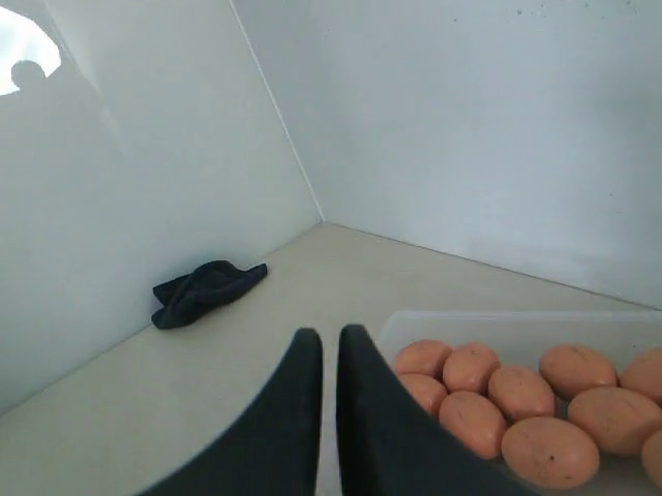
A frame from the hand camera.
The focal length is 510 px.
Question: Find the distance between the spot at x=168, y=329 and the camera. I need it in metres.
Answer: 0.871 m

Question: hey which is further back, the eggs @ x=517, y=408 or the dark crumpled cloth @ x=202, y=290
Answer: the dark crumpled cloth

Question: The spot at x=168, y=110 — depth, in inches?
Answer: 34.1 in

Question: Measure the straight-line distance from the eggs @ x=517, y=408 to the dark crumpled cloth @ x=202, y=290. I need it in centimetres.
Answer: 60.5 cm

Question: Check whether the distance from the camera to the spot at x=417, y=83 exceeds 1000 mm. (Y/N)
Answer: N

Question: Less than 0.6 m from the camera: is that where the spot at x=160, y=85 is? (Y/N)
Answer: N

